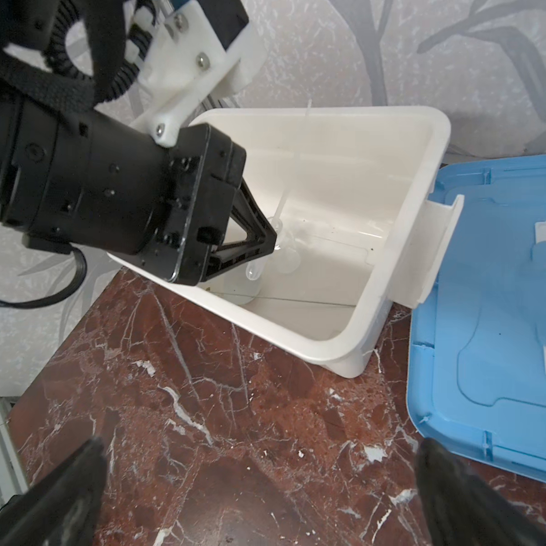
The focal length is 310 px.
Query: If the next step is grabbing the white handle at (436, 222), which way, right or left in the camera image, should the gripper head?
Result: right
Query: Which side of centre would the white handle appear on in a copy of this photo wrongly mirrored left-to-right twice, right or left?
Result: right
